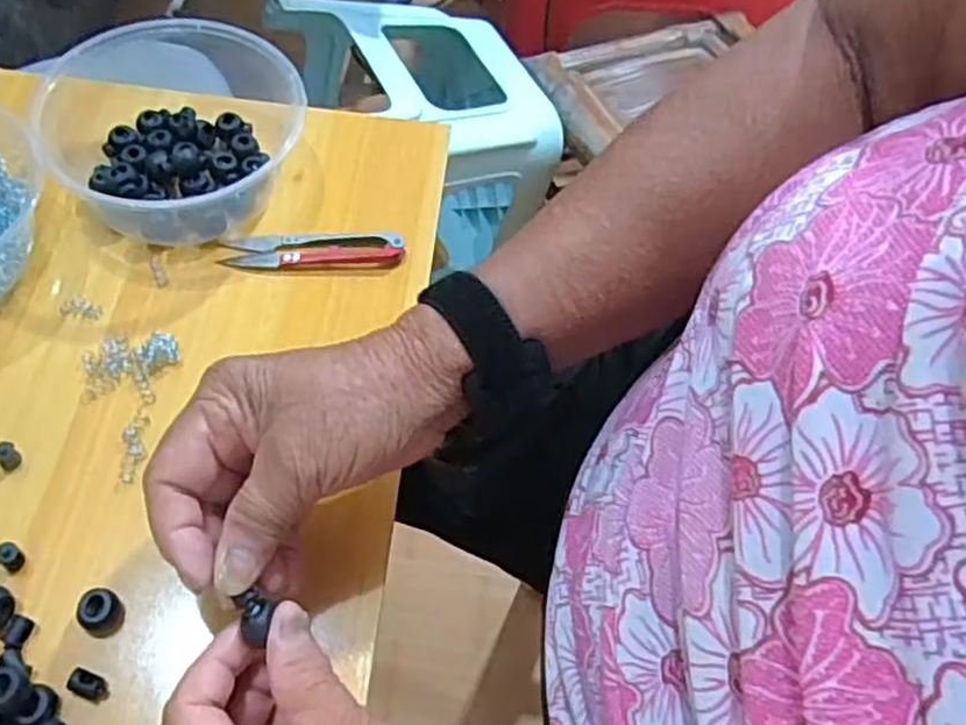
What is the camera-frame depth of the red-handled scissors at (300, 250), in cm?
44.9
